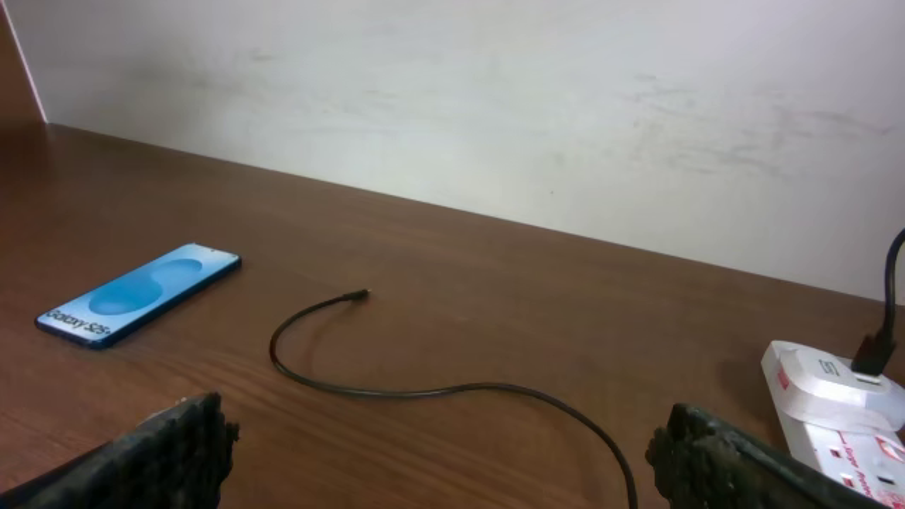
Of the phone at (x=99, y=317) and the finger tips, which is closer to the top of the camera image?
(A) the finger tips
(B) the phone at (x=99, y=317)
(B) the phone at (x=99, y=317)
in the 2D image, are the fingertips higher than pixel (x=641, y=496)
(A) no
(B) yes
(B) yes
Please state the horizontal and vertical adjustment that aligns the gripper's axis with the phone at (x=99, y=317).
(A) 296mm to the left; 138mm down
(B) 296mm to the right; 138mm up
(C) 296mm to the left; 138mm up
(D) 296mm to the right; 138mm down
(A) 296mm to the left; 138mm down
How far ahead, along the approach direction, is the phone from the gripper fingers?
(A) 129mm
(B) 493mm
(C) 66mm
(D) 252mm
(D) 252mm
